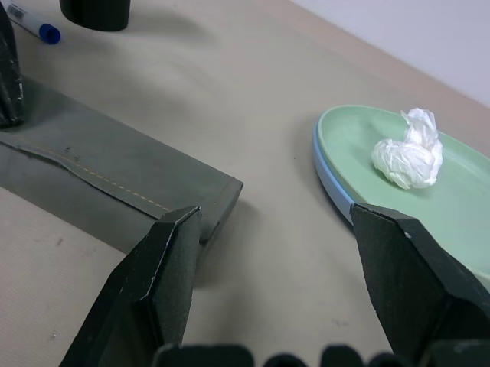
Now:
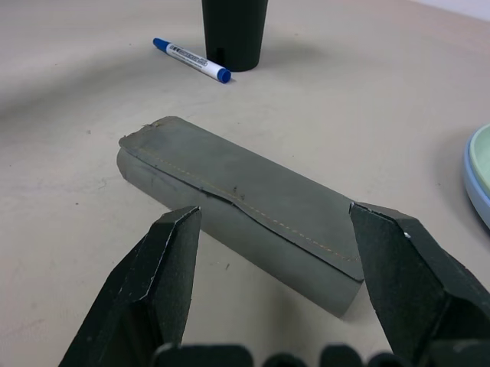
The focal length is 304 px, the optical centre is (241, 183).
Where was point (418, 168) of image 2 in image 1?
[277, 144]
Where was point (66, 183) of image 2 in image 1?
out of view
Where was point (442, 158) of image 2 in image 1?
[298, 136]
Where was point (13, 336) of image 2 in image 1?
out of view
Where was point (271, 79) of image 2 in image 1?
[139, 45]
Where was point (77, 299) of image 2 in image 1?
out of view
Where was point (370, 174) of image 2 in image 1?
[233, 147]
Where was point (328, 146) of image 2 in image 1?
[194, 117]
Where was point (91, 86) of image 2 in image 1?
out of view
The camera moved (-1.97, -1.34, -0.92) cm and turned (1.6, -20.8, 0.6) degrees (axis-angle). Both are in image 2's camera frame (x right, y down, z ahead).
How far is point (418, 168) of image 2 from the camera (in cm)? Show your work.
Match in image 1: (277, 144)
Lens distortion: small
With the camera's turn undone = (277, 144) rotated by (-1.6, 20.8, -0.6) degrees = (399, 148)
Parallax in y = 148 - 168 = -20 px
Pixels from centre = 148 - 183 = -35 px
Depth = (focal length × move down - pixels from centre × move ahead) / parallax = (304 × (-1.34) - (-35) × (-0.92)) / (-20) = (-407.36 - 32.2) / (-20) = -439.56 / (-20) = 22.0 cm
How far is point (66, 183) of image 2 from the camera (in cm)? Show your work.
Match in image 1: out of view, so can't triangulate
Depth by eye ≈ 19.4 cm
